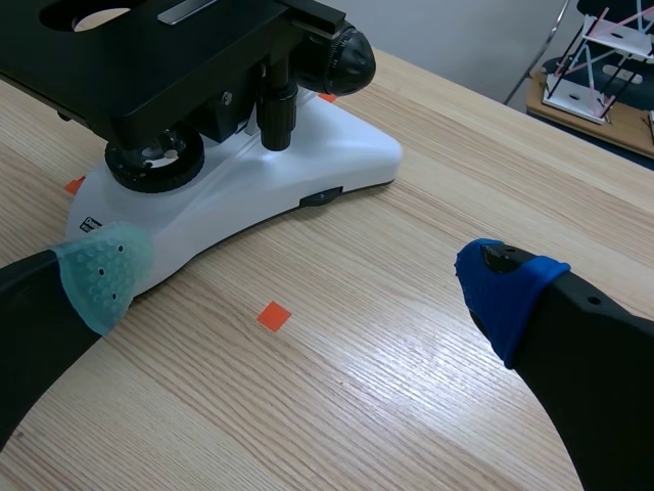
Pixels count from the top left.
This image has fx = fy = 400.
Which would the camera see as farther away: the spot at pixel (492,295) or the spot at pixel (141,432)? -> That's the spot at pixel (141,432).
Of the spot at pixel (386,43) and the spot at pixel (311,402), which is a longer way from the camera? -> The spot at pixel (386,43) is more distant.
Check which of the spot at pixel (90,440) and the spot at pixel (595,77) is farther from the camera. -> The spot at pixel (595,77) is the more distant one.
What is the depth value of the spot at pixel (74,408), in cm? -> 25.8 cm from the camera.
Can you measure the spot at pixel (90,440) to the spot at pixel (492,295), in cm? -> 26.9 cm or so.
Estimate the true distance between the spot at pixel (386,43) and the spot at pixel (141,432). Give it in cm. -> That's roughly 135.6 cm.
